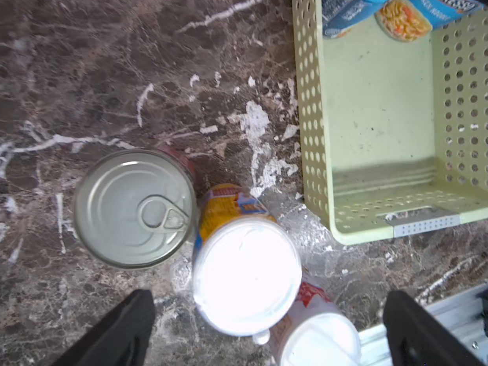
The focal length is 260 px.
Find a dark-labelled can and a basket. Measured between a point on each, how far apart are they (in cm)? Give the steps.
Dark-labelled can: at (134, 205), depth ≈ 17.3 cm
Basket: at (403, 108), depth ≈ 33.9 cm
Difference across the image ≈ 27.6 cm
Depth difference = 33.9 - 17.3 = 16.6 cm
Straight-line distance = √(difference across the image² + depth difference²) = √(27.6² + 16.6²) = 32.2 cm
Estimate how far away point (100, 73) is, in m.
0.257
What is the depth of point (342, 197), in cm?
32.4
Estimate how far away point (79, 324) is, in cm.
26.3
